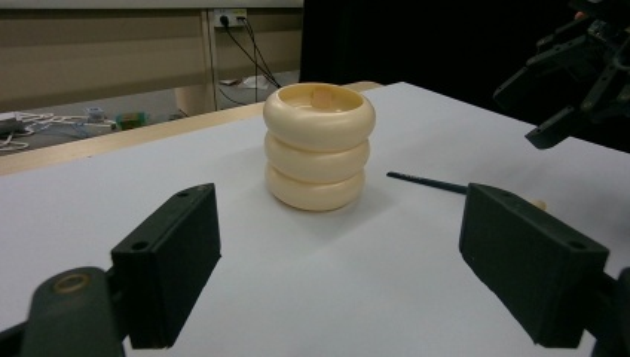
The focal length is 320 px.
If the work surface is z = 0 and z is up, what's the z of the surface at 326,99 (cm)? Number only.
8.6

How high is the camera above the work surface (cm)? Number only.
19.3

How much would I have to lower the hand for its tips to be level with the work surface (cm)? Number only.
12.8

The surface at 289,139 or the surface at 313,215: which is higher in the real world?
surface at 289,139

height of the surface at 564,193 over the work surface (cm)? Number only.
0.0

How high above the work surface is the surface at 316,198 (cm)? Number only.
2.1

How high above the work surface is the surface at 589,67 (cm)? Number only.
14.0

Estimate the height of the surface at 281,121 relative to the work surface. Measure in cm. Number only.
8.9

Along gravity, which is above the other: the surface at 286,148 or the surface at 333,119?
surface at 333,119

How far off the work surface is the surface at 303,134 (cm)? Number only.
8.4

